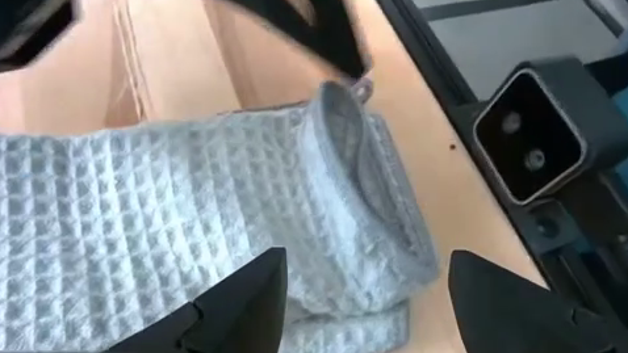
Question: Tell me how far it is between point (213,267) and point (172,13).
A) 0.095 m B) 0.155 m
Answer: B) 0.155 m

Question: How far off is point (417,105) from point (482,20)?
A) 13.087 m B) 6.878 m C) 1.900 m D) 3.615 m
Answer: C) 1.900 m

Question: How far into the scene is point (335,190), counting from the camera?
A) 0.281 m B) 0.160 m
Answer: B) 0.160 m

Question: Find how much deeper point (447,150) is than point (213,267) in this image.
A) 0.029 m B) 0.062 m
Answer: B) 0.062 m

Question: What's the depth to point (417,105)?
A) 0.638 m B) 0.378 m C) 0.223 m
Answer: C) 0.223 m

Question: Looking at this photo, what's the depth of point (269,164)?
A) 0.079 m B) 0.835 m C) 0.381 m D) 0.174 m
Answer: D) 0.174 m

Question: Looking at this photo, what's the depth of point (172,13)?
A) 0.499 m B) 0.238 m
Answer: B) 0.238 m

